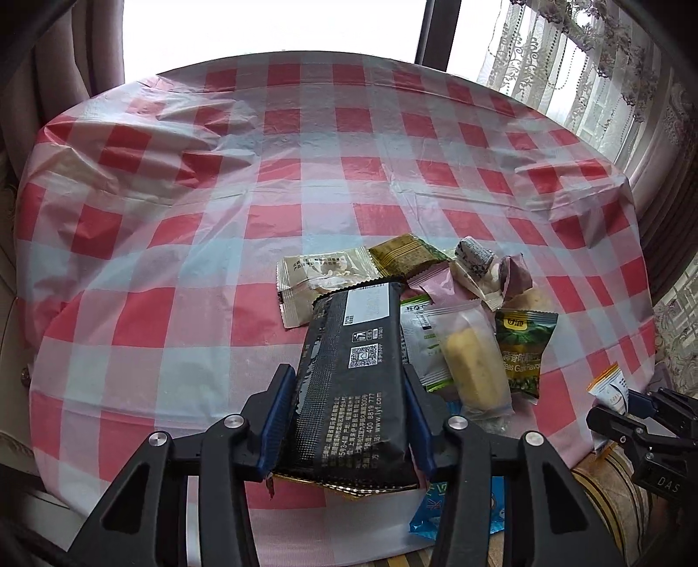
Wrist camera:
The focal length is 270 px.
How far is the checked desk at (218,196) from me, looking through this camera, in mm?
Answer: ~279 mm
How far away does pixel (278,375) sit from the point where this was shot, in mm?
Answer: ~106 mm
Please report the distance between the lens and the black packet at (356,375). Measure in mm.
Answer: ~108 mm
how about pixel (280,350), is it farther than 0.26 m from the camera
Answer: no
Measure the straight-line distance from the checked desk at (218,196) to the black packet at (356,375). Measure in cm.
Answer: ~27.9 cm
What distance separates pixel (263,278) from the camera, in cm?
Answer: ~21.5 cm
